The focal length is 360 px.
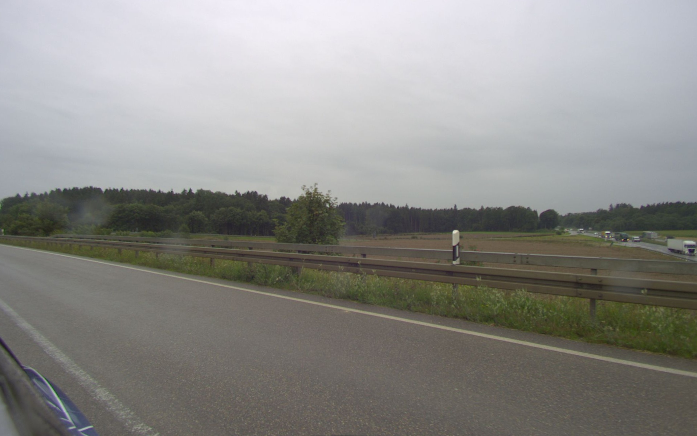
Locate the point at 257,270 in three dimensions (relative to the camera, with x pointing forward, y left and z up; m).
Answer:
(9.18, 2.16, -1.33)

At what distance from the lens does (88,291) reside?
811cm

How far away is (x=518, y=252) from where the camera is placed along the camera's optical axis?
5506mm

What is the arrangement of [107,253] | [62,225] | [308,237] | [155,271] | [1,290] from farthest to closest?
[62,225]
[107,253]
[308,237]
[155,271]
[1,290]

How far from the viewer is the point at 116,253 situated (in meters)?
15.7

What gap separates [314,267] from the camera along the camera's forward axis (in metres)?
7.95

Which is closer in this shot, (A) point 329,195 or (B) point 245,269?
(B) point 245,269

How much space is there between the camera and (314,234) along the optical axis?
50.0ft

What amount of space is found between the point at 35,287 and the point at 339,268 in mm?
7492

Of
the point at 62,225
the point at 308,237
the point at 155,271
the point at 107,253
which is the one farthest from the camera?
the point at 62,225

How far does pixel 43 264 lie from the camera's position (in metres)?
14.1

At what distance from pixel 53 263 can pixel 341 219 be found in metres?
11.5

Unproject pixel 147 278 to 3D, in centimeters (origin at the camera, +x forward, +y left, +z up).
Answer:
(988, 534, -164)

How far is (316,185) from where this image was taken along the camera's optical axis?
1572cm

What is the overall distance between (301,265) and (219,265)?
374cm

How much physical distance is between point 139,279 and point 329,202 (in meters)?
8.29

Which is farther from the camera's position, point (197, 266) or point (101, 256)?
point (101, 256)

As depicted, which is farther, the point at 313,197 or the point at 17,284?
the point at 313,197

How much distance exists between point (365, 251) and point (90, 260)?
1419 cm

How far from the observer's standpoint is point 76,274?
11.0m

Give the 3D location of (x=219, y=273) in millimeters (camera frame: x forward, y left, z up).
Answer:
(9740, 3318, -1468)

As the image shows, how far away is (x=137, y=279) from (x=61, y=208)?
1798 inches

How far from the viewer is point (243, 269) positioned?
29.8 ft
